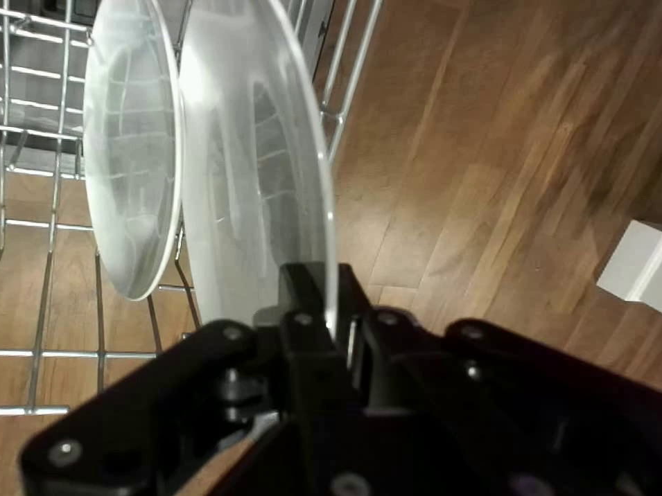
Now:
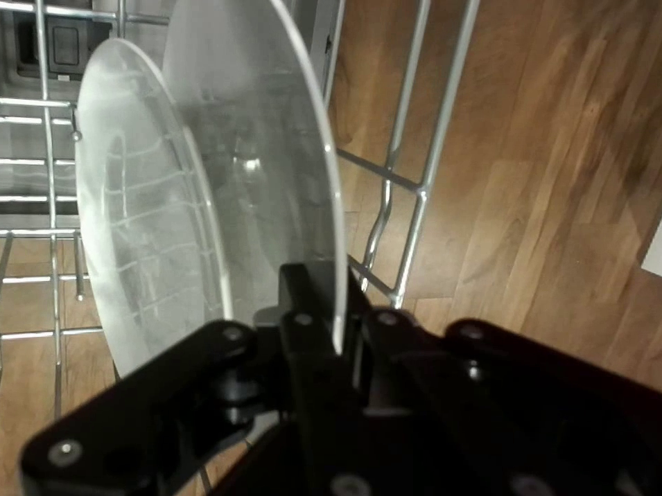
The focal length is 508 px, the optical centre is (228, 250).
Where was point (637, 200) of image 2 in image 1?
[599, 220]
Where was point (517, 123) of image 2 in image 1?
[495, 132]
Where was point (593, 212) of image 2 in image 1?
[557, 225]
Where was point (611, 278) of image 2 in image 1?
[567, 290]
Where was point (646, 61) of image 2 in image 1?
[620, 89]
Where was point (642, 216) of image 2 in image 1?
[602, 236]
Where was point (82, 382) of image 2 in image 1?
[63, 321]
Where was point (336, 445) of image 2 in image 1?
on the gripper
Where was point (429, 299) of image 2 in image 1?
[394, 287]
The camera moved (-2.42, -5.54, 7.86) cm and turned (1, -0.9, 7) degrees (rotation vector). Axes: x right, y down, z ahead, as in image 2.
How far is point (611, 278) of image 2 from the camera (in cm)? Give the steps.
Same point in image 1: (567, 290)
Lens distortion: small
Corrected for the turn = (567, 290) rotated by (-1, 0.9, -7) degrees = (582, 257)
Disparity in x = 582 - 611 = -29 px
Pixels from centre = 582 - 228 = 354 px
Depth = (focal length * move right - pixels from centre * move ahead) / disparity = (508 * (-2.42) - 354 * 7.86) / (-29) = (-1229.36 - 2782.44) / (-29) = -4011.8 / (-29) = 138.3 cm
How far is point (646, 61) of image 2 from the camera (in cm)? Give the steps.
Same point in image 1: (620, 89)
Lens distortion: small
Corrected for the turn = (620, 89) rotated by (-1, 0.9, -7) degrees = (608, 50)
Disparity in x = 608 - 646 = -38 px
Pixels from centre = 608 - 228 = 380 px
Depth = (focal length * move right - pixels from centre * move ahead) / disparity = (508 * (-2.42) - 380 * 7.86) / (-38) = (-1229.36 - 2986.8) / (-38) = -4216.16 / (-38) = 111.0 cm
